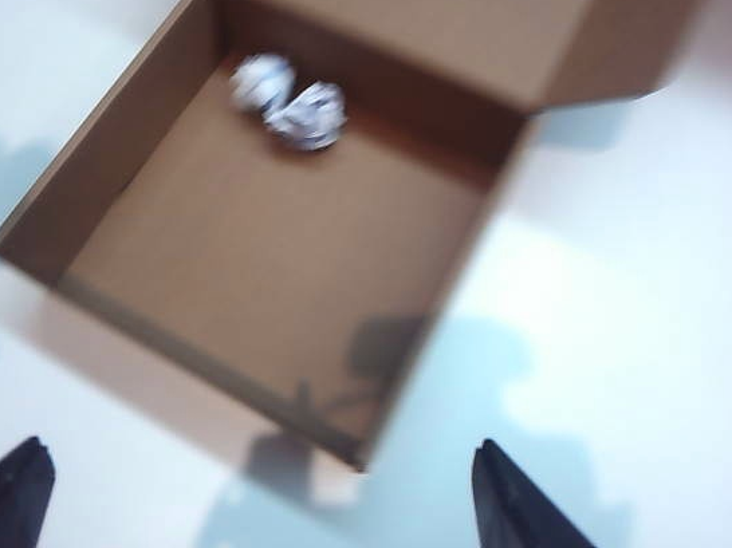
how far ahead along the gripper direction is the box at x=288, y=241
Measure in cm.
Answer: 22.7
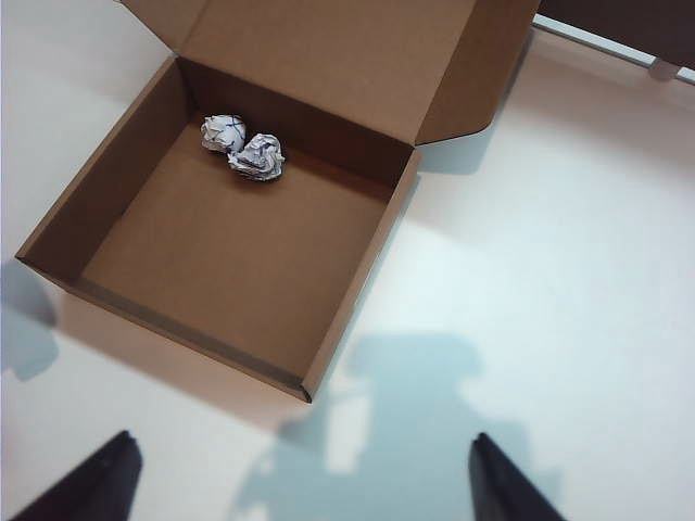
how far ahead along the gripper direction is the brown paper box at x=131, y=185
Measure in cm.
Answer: 29.6
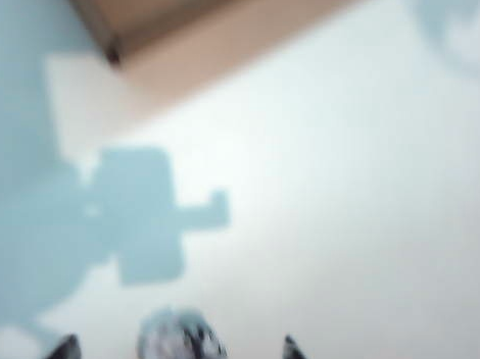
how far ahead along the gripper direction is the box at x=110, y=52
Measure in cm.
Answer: 14.5
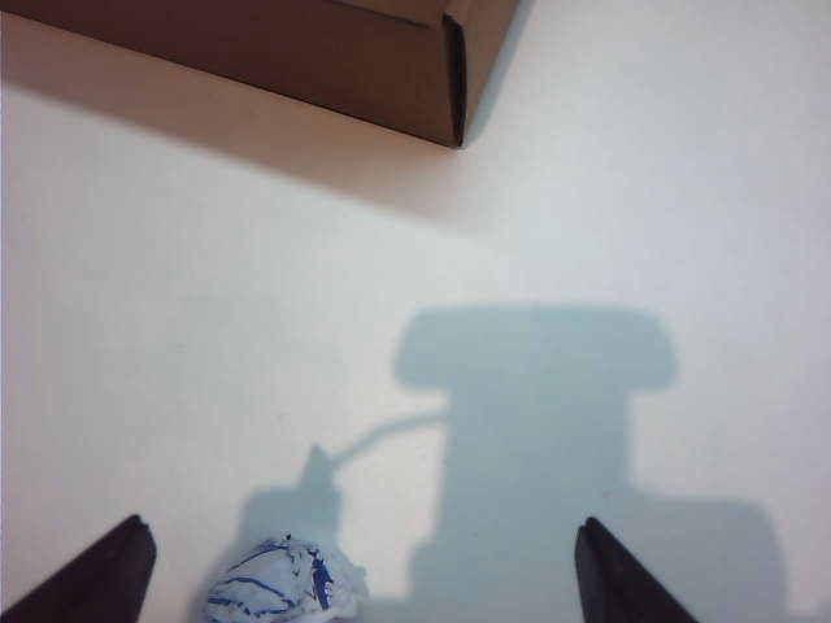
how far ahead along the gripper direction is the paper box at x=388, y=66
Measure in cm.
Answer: 11.8
